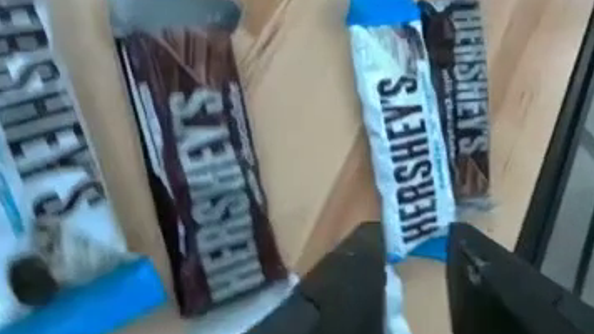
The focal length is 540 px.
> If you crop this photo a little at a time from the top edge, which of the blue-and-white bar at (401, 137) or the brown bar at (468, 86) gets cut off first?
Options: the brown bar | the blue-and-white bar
the brown bar
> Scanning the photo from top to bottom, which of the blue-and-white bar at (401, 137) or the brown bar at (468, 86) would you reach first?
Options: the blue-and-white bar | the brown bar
the brown bar
